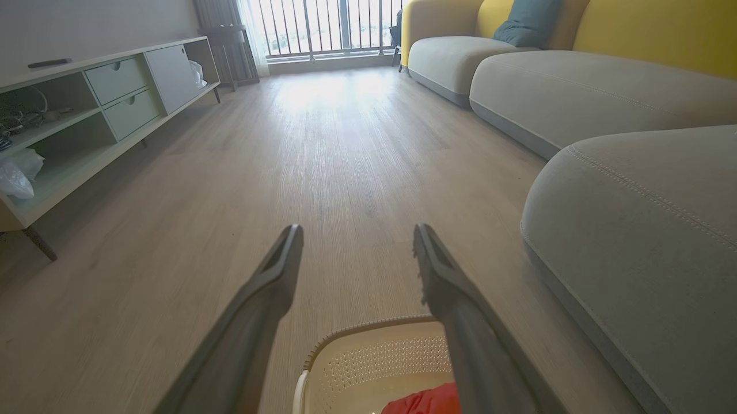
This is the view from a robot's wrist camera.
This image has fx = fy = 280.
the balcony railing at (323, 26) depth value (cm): 301.2
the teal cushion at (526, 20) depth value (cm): 154.5
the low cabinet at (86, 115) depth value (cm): 95.3
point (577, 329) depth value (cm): 56.2
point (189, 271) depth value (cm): 76.2
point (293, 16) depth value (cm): 291.0
